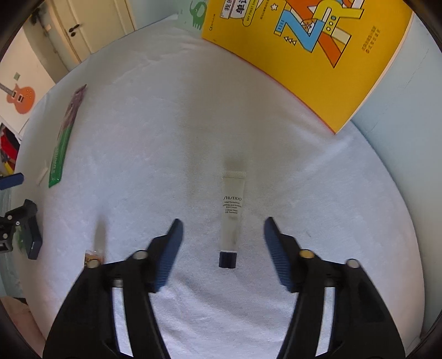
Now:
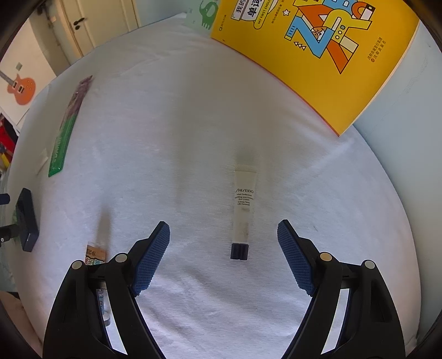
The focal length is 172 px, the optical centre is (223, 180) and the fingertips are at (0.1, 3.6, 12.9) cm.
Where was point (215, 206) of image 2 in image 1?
[204, 215]
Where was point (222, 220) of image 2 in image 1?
[211, 228]
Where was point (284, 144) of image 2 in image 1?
[276, 146]
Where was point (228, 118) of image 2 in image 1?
[219, 122]
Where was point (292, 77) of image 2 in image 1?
[284, 75]
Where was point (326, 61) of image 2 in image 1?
[318, 56]
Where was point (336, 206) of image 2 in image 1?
[332, 209]
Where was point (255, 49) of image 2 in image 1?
[246, 47]
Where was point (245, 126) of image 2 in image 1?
[235, 130]
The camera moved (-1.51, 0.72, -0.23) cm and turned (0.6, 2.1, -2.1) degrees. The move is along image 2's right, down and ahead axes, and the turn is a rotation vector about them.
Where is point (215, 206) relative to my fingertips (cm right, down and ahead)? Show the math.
In image 1: (204, 215)
Lens distortion: small
Corrected for the turn = (204, 215) rotated by (-0.6, -2.1, 2.1) degrees = (196, 216)
Parallax in x = 196 − 215 = -19 px
Pixels from centre = 196 − 223 = -27 px
Depth = (focal length × move right − pixels from centre × move ahead) / parallax = (172 × (-1.51) − (-27) × (-0.23)) / (-19) = (-259.72 − 6.21) / (-19) = -265.93 / (-19) = 14.0 cm
Right of the camera = (x − centre x) × depth / focal length = (215 − 223) × 14.0 / 172 = -0.7 cm
Down from the camera = (y − centre y) × depth / focal length = (206 − 180) × 14.0 / 172 = 2.1 cm
From the fingertips = (right, down, depth) − fingertips = (-0.7, 2.1, 14.0) − (0.1, 3.6, 12.9) = (-0.8, -1.5, 1.1) cm
Between the fingers? maybe
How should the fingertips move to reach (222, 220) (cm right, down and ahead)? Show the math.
In image 1: (211, 228)
Lens distortion: small
Corrected for the turn = (211, 228) rotated by (-0.6, -2.1, 2.1) degrees = (203, 230)
Parallax in x = 203 − 222 = -19 px
Pixels from centre = 203 − 223 = -20 px
Depth = (focal length × move right − pixels from centre × move ahead) / parallax = (172 × (-1.51) − (-20) × (-0.23)) / (-19) = (-259.72 − 4.6) / (-19) = -264.32 / (-19) = 13.9 cm
Right of the camera = (x − centre x) × depth / focal length = (222 − 223) × 13.9 / 172 = -0.1 cm
Down from the camera = (y − centre y) × depth / focal length = (220 − 180) × 13.9 / 172 = 3.2 cm
From the fingertips = (right, down, depth) − fingertips = (-0.1, 3.2, 13.9) − (0.1, 3.6, 12.9) = (-0.2, -0.4, 1.0) cm
Between the fingers? maybe
